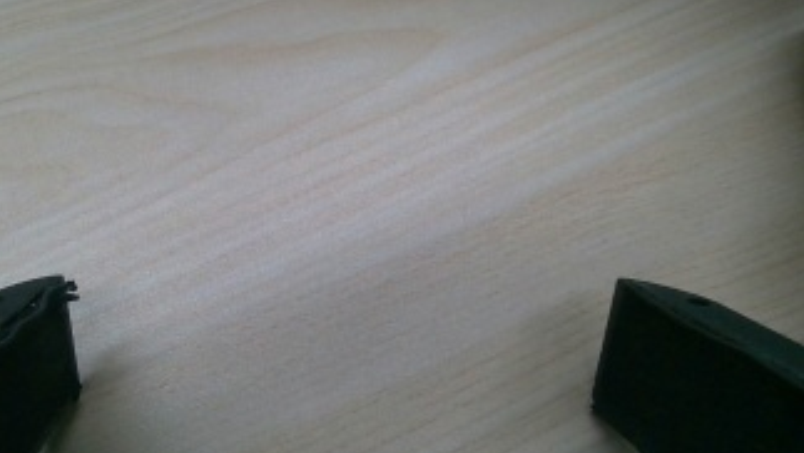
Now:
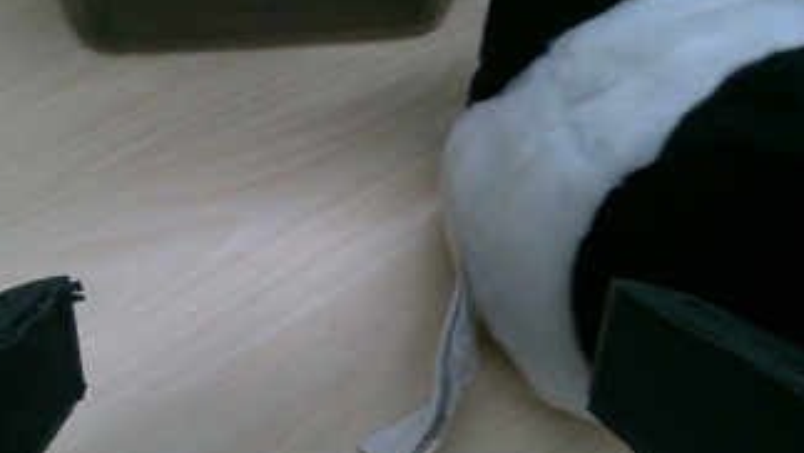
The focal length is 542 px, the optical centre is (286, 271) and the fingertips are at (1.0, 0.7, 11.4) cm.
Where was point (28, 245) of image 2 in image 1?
[116, 42]
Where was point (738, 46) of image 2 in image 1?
out of view
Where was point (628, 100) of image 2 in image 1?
out of view
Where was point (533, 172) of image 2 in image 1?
out of view
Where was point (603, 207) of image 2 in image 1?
out of view
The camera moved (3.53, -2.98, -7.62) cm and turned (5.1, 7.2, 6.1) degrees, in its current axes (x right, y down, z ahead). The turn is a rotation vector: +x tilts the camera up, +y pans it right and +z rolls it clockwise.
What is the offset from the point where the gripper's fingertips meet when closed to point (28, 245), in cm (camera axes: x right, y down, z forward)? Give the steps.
Same point in image 1: (116, 42)
Lens distortion: small
Without the rotation = (116, 42) rotated by (-5.1, -7.2, -6.1) degrees = (23, 110)
Parallax in y = 110 - 245 = -135 px
Pixels from centre = 110 - 271 = -161 px
Depth = (focal length * move down - pixels from centre * move ahead) / parallax = (542 * (-2.98) - (-161) * (-7.62)) / (-135) = (-1615.16 - 1226.82) / (-135) = -2841.98 / (-135) = 21.1 cm
Right of the camera = (x - centre x) * depth / focal length = (28 - 286) * 21.1 / 542 = -10.0 cm
Down from the camera = (y - centre y) * depth / focal length = (245 - 271) * 21.1 / 542 = -1.0 cm
From the fingertips = (right, down, depth) - fingertips = (-10.0, -1.0, 21.1) - (1.0, 0.7, 11.4) = (-11.0, -1.7, 9.7) cm
Between the fingers? no
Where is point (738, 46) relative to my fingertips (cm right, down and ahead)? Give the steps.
Same point in image 1: out of view, so can't triangulate
Depth ≈ 12.0 cm
Right of the camera ≈ 10.1 cm
Down from the camera ≈ -5.1 cm
From the fingertips = (right, down, depth) - fingertips = (10.1, -5.1, 12.0) - (1.0, 0.7, 11.4) = (9.1, -5.8, 0.6) cm
Between the fingers? no
